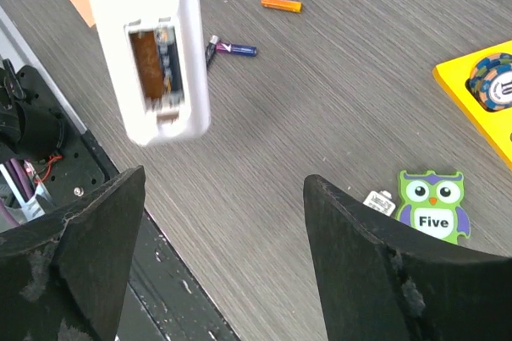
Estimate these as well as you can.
From the fingertips, how far forward (along the gripper axis) is the remote, in centimeters?

6.6

Exercise: find the lateral displacement from the fingertips to the remote. I need it in centimeters.

left by 3.7

Would moving the gripper 10 centimeters in its pointing direction leave it still before the orange battery? Yes or no?

Yes

How far should you strafe to line up with the orange battery, in centimeters?

right by 5.6

